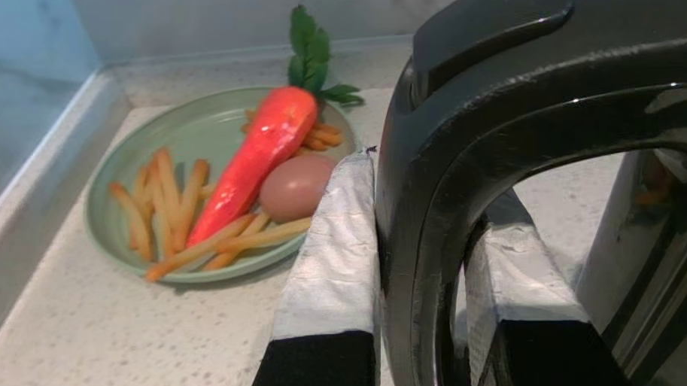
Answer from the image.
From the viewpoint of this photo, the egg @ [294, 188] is 321 mm away.
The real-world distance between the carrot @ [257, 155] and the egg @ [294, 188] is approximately 46 mm.
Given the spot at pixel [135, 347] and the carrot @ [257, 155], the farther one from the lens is the carrot @ [257, 155].
